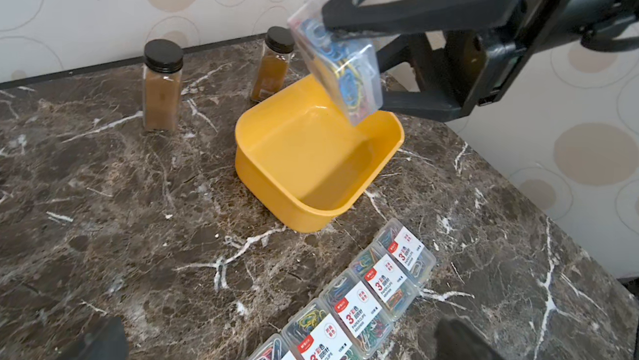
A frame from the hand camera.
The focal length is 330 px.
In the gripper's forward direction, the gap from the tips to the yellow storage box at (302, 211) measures 9 in.
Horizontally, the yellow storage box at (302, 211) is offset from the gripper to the right.
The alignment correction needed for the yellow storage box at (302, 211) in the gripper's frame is 1 in right and 5 in down.
